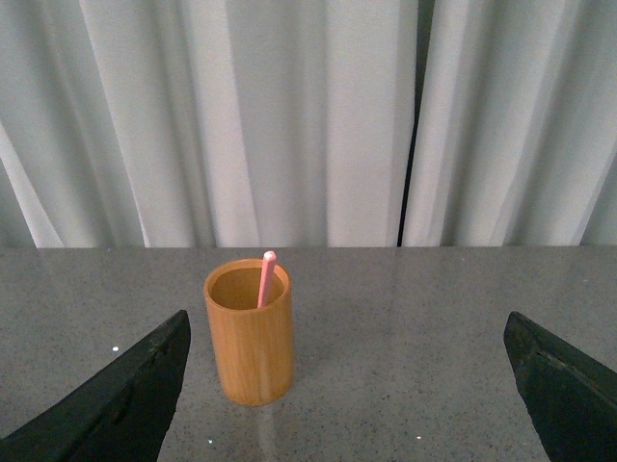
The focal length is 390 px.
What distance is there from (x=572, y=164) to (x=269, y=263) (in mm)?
578

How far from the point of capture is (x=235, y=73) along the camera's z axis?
1.654 ft

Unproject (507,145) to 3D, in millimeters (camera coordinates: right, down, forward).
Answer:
(294, -134, 566)

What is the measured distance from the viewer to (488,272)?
23.44 inches

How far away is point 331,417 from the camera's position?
0.38 meters

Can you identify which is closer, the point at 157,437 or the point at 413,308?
the point at 157,437

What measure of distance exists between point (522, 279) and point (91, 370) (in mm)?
600

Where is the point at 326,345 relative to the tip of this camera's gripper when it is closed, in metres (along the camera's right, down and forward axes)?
(0.013, 0.111, 0.369)

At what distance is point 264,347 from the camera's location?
355 millimetres

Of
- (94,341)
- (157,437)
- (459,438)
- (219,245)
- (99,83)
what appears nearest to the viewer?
(157,437)

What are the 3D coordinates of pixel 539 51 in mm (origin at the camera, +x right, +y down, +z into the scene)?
(296, -238, 489)

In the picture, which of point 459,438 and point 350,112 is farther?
point 350,112

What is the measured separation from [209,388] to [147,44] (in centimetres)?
44.6

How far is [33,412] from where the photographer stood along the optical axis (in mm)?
396

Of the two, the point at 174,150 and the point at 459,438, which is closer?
the point at 459,438

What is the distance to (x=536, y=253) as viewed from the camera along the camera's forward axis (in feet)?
2.10

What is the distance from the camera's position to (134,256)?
64.9 centimetres

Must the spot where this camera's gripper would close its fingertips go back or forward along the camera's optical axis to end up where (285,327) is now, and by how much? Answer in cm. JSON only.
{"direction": "forward", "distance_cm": 26.5}

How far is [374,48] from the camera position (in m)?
0.49

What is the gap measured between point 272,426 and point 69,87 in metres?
0.57

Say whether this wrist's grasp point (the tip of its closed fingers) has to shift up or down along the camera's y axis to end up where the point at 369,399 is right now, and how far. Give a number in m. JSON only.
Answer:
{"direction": "down", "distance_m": 0.150}

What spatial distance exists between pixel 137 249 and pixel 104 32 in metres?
0.34

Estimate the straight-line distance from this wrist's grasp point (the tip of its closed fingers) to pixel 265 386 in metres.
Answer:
0.32

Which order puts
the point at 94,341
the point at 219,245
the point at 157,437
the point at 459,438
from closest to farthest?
1. the point at 157,437
2. the point at 459,438
3. the point at 94,341
4. the point at 219,245

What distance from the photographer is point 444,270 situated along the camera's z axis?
60.2 centimetres

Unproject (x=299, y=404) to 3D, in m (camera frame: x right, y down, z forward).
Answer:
(-0.010, 0.176, 0.398)

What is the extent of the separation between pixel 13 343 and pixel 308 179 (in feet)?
1.53
